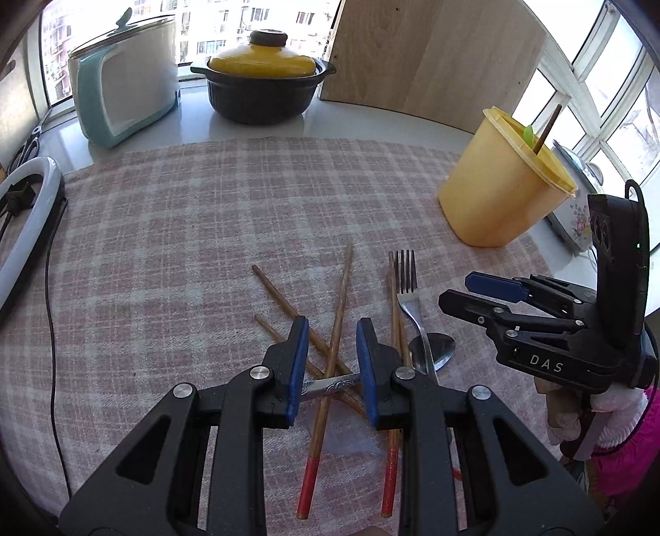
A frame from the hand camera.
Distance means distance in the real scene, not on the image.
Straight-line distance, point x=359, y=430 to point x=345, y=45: 48.5 centimeters.
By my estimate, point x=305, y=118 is 32.6 centimeters from the camera.
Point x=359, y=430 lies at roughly 14.9 centimeters from the camera.
